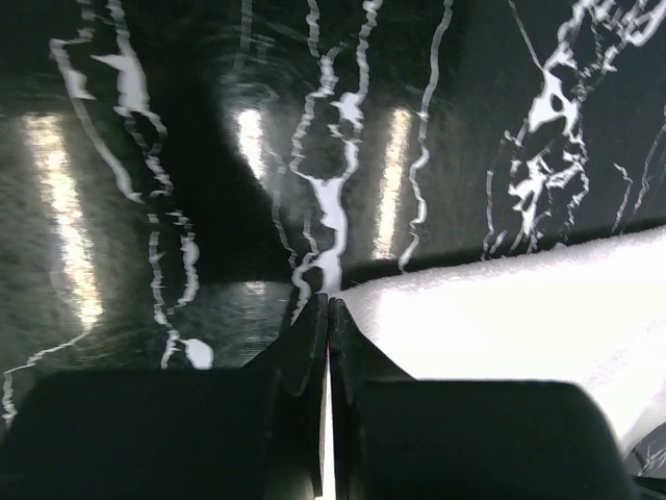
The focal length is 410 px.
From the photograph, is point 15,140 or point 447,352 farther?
point 447,352

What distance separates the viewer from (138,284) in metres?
0.134

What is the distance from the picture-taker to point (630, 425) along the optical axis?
0.345 m

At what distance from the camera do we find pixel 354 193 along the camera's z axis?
14.9 cm

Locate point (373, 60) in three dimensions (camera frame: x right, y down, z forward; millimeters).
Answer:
(12, -62, 129)

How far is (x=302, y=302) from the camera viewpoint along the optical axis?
0.163 m

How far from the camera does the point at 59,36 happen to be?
0.319 feet

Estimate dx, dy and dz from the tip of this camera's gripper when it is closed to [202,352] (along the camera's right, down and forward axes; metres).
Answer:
(-0.049, 0.019, 0.006)

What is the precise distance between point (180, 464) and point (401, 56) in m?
0.134

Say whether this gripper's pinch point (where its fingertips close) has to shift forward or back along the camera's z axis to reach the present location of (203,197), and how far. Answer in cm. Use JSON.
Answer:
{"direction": "back", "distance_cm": 2.1}

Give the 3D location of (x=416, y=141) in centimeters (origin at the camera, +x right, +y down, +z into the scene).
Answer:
(3.0, -4.1, 14.9)

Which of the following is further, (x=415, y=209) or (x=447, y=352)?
(x=447, y=352)

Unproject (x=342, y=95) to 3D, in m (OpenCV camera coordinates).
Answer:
(0.003, -0.051, 0.130)

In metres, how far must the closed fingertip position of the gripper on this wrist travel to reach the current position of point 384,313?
0.030

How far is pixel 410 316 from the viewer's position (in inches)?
6.90

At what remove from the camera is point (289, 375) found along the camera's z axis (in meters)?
0.077

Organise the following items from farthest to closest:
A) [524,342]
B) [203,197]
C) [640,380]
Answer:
[640,380], [524,342], [203,197]

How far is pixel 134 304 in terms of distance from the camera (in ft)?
0.447

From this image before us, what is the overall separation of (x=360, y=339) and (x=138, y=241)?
3.05 inches

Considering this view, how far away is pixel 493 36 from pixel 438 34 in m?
0.023

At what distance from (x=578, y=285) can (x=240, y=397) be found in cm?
22.7

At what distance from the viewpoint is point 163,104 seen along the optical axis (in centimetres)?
11.2

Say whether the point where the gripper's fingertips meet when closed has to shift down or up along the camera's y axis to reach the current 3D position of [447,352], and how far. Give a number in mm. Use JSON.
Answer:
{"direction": "down", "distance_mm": 28}

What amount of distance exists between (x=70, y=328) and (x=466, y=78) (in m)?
0.160

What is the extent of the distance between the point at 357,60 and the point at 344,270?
0.077 m

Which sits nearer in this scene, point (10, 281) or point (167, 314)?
point (10, 281)

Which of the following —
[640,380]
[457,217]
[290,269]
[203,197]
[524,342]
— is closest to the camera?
[203,197]
